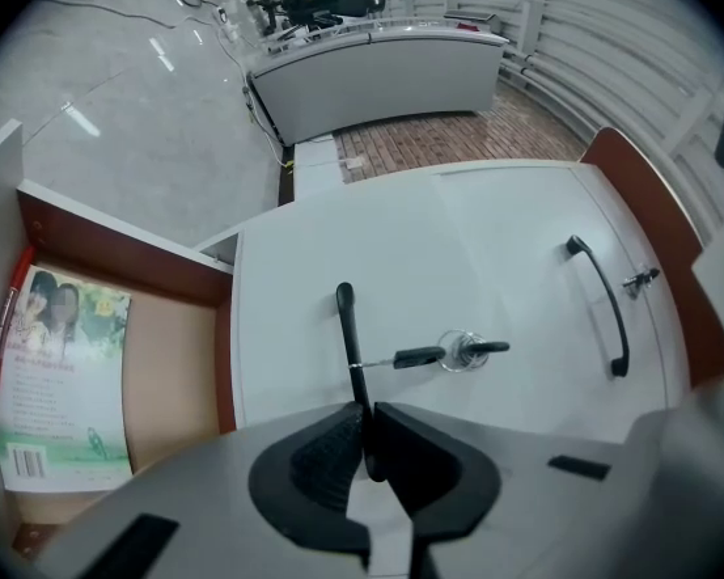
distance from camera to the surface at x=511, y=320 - 109 millimeters.
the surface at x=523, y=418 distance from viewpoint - 97 millimeters.
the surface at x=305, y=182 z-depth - 979 millimeters.
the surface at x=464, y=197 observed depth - 150 millimeters.
